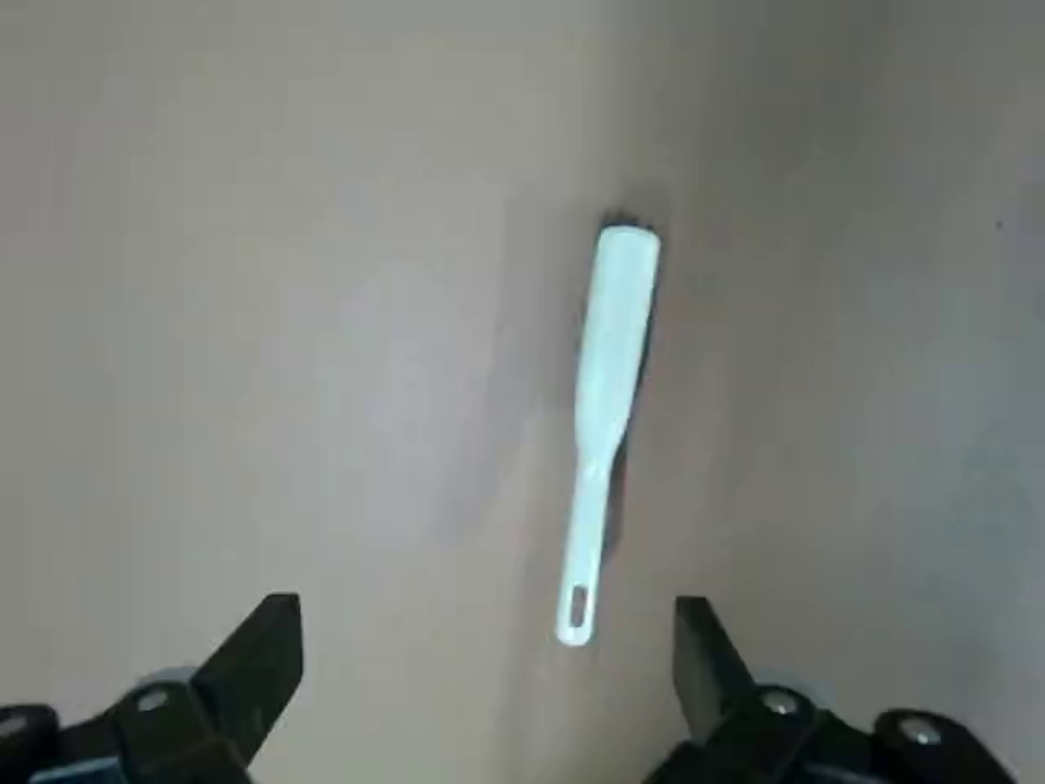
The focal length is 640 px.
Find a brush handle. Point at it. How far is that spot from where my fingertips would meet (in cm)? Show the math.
Where the fingertips would meet: pixel (491, 606), depth ≈ 15.6 cm
Brush handle: pixel (585, 534), depth ≈ 42.1 cm
Ahead = object depth - fingertip depth = 42.1 - 15.6 = 26.5 cm
Right of the fingertips ≈ 4.8 cm
Down from the fingertips ≈ 3.8 cm
Distance = sqrt(ahead^2 + right^2 + down^2) = sqrt(26.5^2 + 4.8^2 + 3.8^2) = 27.2 cm
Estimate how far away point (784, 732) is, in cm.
8.9
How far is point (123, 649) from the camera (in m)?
0.54
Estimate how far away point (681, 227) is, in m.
0.44
